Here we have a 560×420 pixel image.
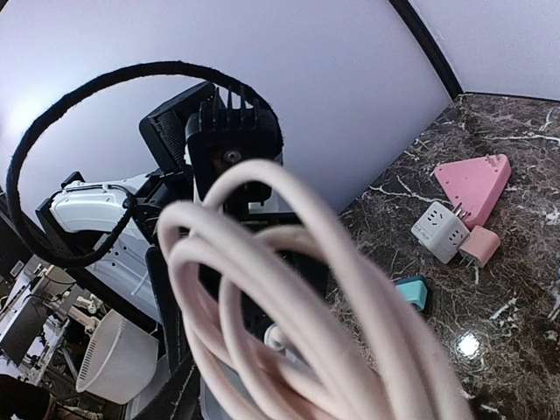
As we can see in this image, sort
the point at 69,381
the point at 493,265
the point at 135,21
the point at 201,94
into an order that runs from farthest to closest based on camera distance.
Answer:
the point at 69,381 > the point at 135,21 > the point at 493,265 > the point at 201,94

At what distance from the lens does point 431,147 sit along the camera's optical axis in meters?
0.562

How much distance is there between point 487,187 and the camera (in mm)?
352

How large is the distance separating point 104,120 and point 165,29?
0.740 feet

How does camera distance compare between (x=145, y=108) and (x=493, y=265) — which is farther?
(x=145, y=108)

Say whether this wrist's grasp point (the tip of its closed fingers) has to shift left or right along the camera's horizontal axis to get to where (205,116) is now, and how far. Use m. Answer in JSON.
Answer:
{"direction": "left", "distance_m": 0.026}

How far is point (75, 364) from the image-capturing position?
263.9 cm

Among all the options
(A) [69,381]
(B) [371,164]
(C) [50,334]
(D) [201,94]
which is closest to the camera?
(D) [201,94]

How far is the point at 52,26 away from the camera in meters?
0.437

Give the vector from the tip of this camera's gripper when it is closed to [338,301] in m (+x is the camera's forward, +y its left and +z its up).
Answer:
(0.378, -0.109, -0.098)

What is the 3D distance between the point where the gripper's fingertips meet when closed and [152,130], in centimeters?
19.2

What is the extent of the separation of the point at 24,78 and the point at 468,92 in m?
1.046

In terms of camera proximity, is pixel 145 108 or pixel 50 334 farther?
pixel 50 334

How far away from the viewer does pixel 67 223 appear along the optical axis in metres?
0.356

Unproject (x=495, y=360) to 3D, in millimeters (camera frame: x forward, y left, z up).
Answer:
(229, -238, -159)

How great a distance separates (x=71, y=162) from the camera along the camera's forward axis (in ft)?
1.799

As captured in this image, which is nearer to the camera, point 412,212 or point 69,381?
point 412,212

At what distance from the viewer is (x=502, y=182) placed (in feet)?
1.160

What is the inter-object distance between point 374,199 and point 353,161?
0.380ft

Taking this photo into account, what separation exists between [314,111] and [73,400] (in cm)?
354.0

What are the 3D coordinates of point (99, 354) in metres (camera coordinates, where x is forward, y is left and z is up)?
(0.785, 0.559, -0.468)

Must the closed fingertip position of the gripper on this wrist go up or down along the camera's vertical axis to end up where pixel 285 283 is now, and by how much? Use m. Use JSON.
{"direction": "up", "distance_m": 0.037}

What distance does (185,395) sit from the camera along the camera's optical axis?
6.8 cm

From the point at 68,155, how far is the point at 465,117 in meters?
0.866

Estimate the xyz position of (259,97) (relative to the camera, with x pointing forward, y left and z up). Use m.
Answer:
(0.116, 0.005, 0.046)

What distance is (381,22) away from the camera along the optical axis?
579mm

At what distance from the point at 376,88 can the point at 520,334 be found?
57.7 cm
